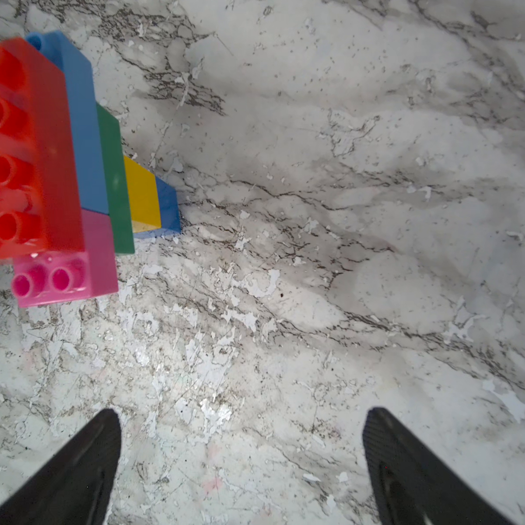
Aligning the claw with the blue base brick at pixel 169,204 in the end effector's frame takes 5 centimeters left and 3 centimeters up.
The gap from the gripper tips to the long red brick at pixel 3,150 is around 11 centimeters.
Centering the tool tip on the pink brick at pixel 67,267 calls for a sideways translation of 6 centimeters left.
The forward distance from the fingertips along the gripper's pointing direction to the light-blue brick at pixel 81,127 is 6 centimeters.
